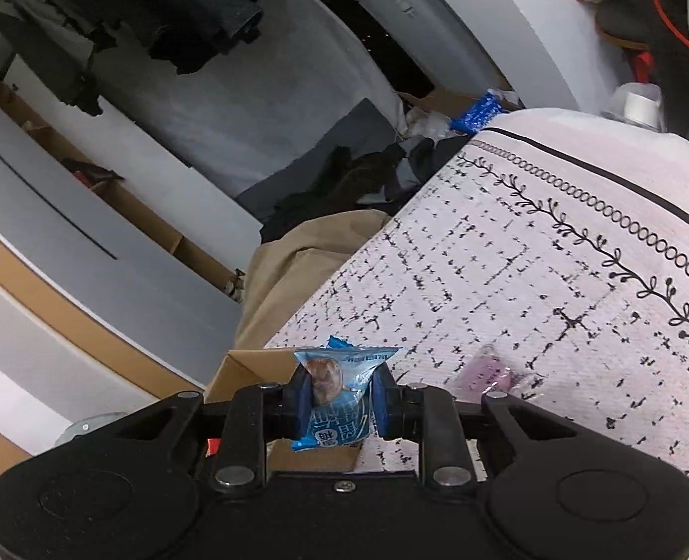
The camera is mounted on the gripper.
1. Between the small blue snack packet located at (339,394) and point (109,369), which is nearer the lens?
the small blue snack packet located at (339,394)
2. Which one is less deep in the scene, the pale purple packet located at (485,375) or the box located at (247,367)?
the pale purple packet
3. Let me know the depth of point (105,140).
146.8 cm
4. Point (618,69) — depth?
58.4 cm
